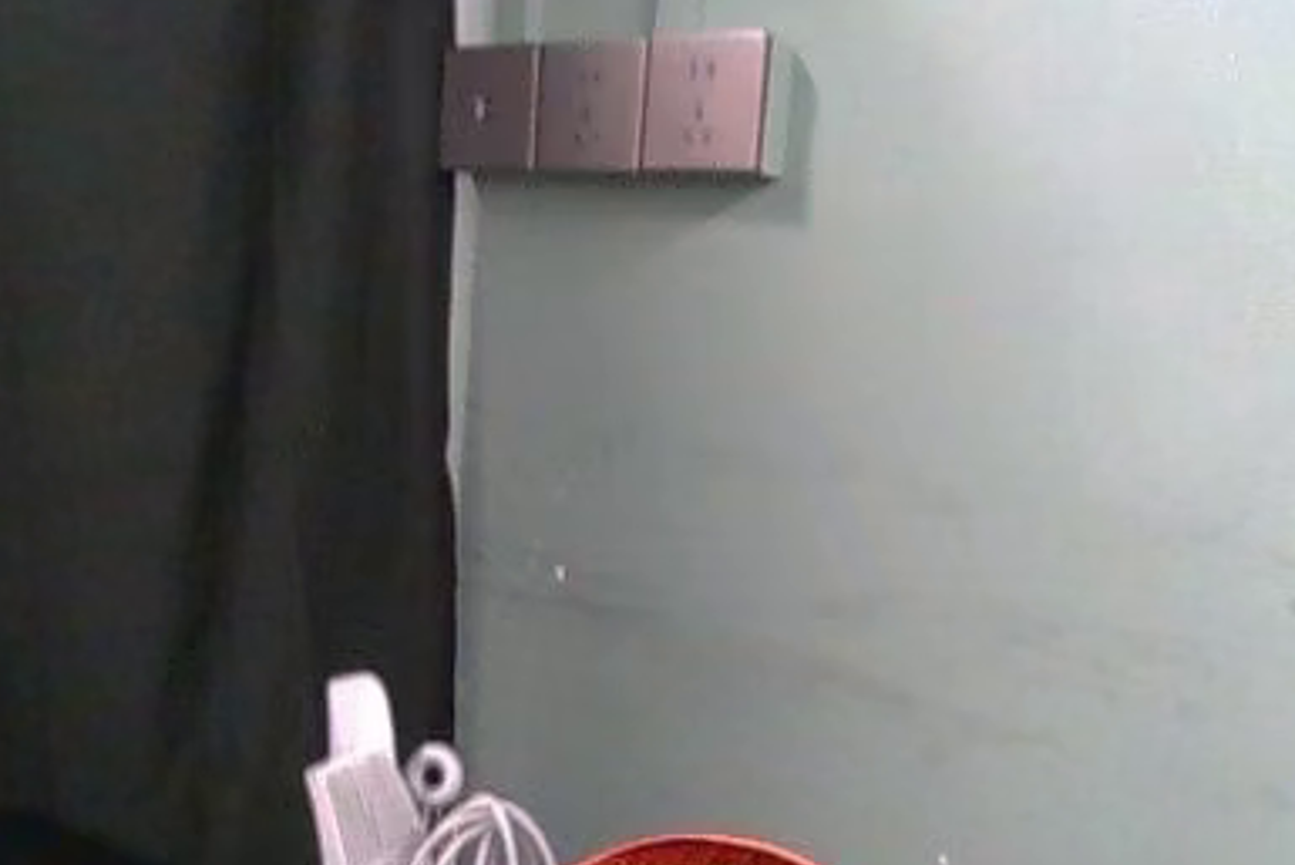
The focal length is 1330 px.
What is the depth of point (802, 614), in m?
0.912
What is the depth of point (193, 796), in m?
1.002
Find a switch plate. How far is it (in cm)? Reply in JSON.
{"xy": [586, 79], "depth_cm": 90.3}
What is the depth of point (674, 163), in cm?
87.5
